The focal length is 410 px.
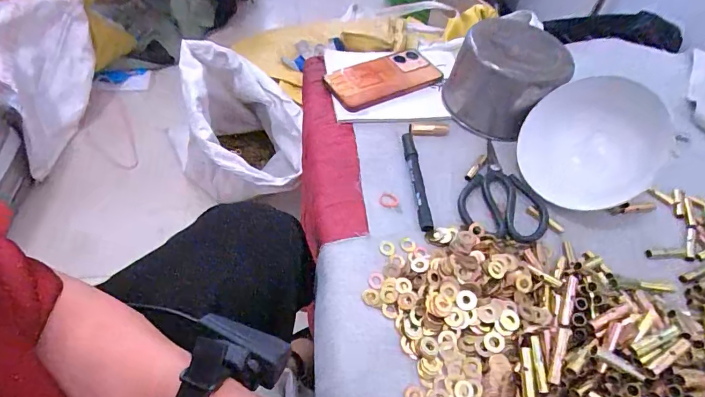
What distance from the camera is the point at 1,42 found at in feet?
2.66

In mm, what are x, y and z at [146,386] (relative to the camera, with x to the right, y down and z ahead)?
(-133, 122, 264)

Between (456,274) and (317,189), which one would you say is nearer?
(456,274)

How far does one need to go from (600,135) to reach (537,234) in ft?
0.47

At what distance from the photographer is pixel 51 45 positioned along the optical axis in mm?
882

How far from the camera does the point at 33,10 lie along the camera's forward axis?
85.0cm

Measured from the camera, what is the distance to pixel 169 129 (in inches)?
39.16

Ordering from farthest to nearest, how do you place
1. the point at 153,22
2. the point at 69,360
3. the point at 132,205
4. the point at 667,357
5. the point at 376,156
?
the point at 153,22
the point at 132,205
the point at 376,156
the point at 667,357
the point at 69,360

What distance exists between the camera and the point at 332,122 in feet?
1.63

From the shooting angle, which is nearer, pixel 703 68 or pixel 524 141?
pixel 524 141

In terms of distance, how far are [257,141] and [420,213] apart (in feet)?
2.14

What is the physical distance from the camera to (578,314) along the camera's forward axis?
1.137 ft

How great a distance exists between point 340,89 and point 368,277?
0.827 ft

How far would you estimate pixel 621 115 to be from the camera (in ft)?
1.47

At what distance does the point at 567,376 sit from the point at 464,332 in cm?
8.3

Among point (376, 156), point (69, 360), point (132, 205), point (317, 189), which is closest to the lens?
point (69, 360)

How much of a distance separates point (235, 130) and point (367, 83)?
0.54m

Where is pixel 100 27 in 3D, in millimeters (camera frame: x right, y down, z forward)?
(-663, -449, 1070)

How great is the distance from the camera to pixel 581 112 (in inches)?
18.17

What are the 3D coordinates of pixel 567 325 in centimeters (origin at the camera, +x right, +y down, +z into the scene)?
(18.2, 10.7, 34.4)

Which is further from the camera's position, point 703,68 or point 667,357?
point 703,68

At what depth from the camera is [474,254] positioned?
0.39 metres

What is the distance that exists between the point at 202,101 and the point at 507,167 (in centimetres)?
49.4
